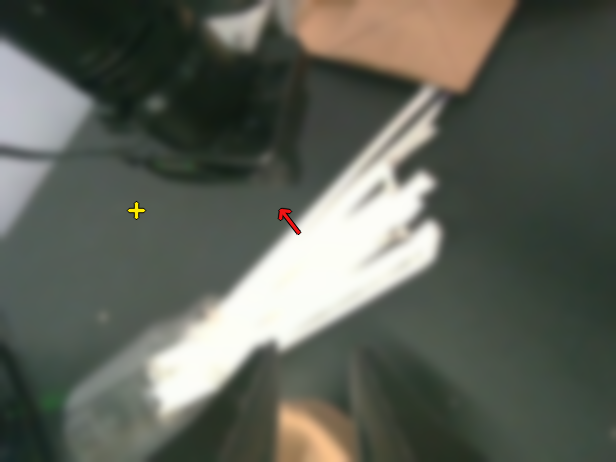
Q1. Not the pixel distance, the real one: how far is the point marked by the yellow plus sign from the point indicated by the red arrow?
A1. 6.8 inches

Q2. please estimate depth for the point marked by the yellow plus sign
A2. 15.2 inches

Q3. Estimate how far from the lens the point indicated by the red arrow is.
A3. 12.0 inches

